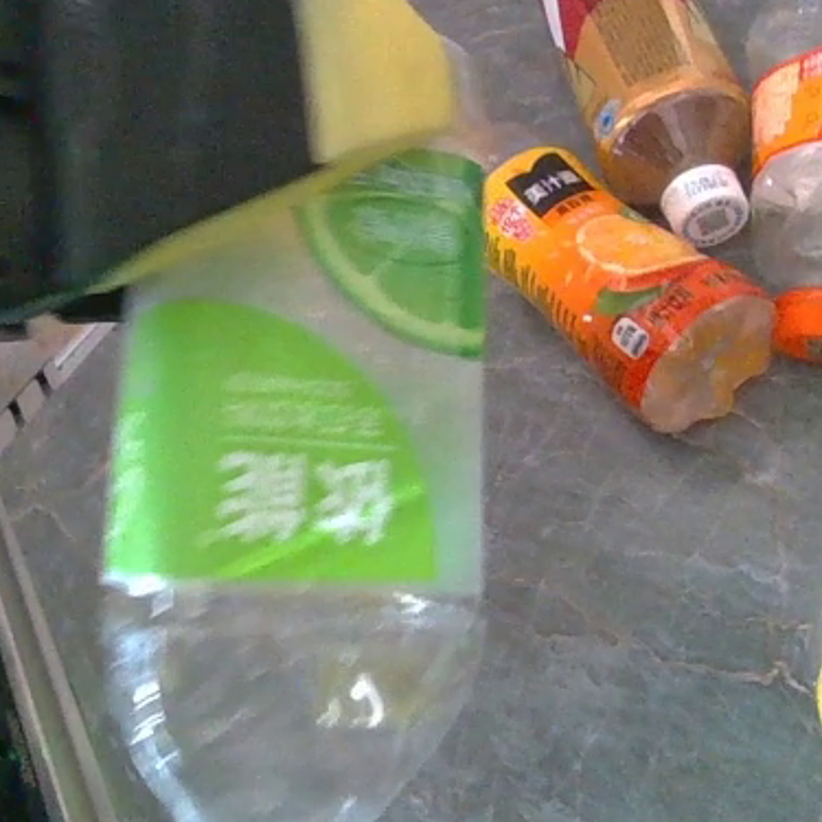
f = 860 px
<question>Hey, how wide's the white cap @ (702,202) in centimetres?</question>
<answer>3.0</answer>
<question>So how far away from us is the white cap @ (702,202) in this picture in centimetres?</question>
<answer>32.7</answer>
